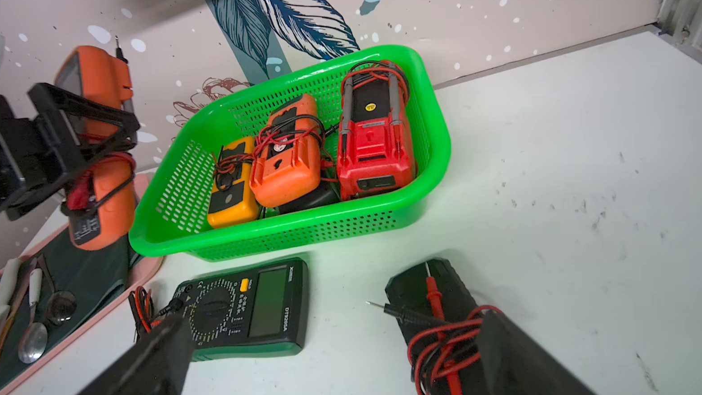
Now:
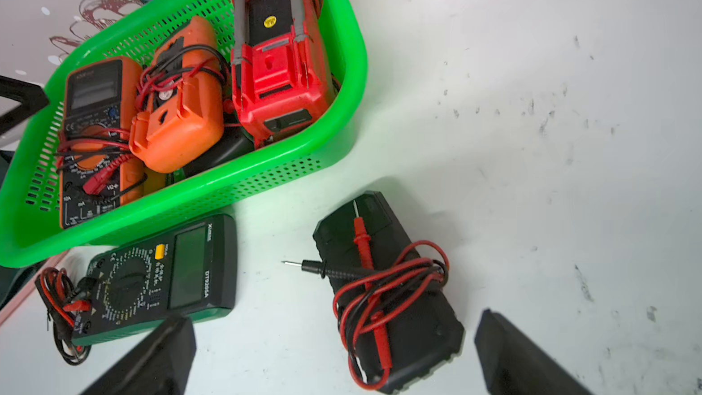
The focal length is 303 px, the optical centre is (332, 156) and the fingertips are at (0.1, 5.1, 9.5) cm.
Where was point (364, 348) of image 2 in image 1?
[437, 393]
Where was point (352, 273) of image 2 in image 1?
[428, 321]
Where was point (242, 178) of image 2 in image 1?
[331, 220]
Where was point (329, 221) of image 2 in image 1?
[401, 278]
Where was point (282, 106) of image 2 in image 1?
[375, 170]
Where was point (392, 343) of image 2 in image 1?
[464, 390]
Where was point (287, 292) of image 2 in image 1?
[354, 342]
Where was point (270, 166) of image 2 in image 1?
[356, 215]
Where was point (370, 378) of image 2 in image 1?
out of view
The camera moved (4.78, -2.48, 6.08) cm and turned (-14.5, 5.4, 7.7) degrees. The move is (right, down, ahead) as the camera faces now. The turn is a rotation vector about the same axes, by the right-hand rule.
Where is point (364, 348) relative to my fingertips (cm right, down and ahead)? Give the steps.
In image 1: (437, 393)
Lens distortion: small
With the camera's turn undone = (437, 393) rotated by (14.5, -5.4, -7.7) degrees = (415, 272)
Shift in y = 272 − 348 = -76 px
Pixels from centre = 272 − 156 = 116 px
Depth = (focal length × move down − pixels from centre × move ahead) / shift = (303 × (-2.48) − 116 × 6.08) / (-76) = (-751.44 − 705.28) / (-76) = -1456.72 / (-76) = 19.2 cm
Right of the camera ≈ 2.0 cm
Down from the camera ≈ 11.4 cm
Offset = (right, down, depth) − fingertips = (2.0, 11.4, 19.2) − (0.1, 5.1, 9.5) = (1.9, 6.3, 9.7) cm
Would the fingertips close on that exact spot? no
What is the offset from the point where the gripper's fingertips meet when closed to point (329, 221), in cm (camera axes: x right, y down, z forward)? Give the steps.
In image 1: (401, 278)
Lens distortion: small
With the camera's turn undone = (401, 278) rotated by (14.5, -5.4, -7.7) degrees = (378, 187)
Shift in x = 378 − 329 = 49 px
Pixels from centre = 378 − 332 = 46 px
Depth = (focal length × move right − pixels from centre × move ahead) / shift = (303 × 4.78 − 46 × 6.08) / 49 = (1448.34 − 279.68) / 49 = 1168.66 / 49 = 23.9 cm
Right of the camera ≈ -0.2 cm
Down from the camera ≈ 4.8 cm
Offset = (right, down, depth) − fingertips = (-0.2, 4.8, 23.9) − (0.1, 5.1, 9.5) = (-0.3, -0.3, 14.4) cm
Would the fingertips close on that exact spot? no
